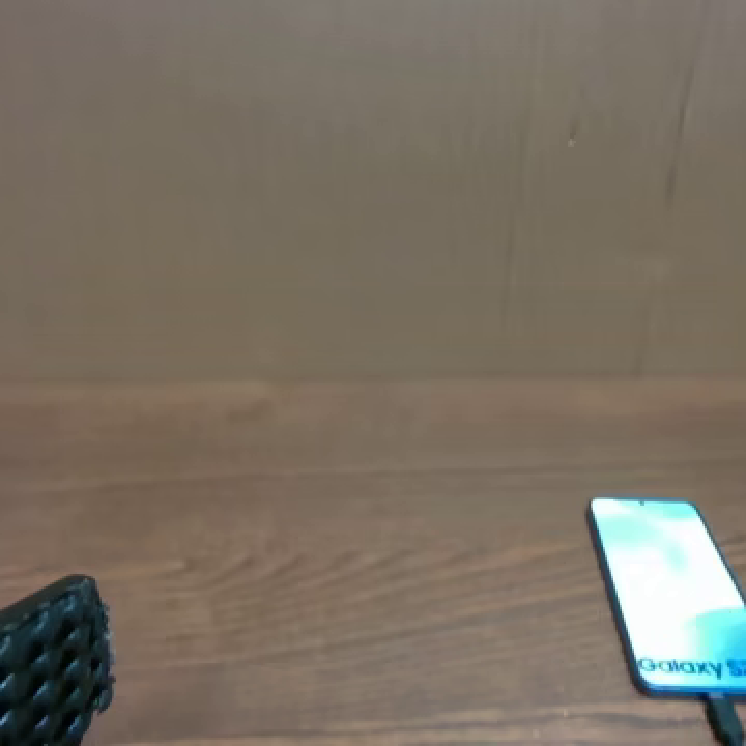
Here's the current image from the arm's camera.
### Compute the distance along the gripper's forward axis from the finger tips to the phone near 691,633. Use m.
about 0.193 meters

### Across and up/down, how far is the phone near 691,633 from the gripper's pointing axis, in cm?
right by 13.9 centimeters, down by 21.2 centimeters

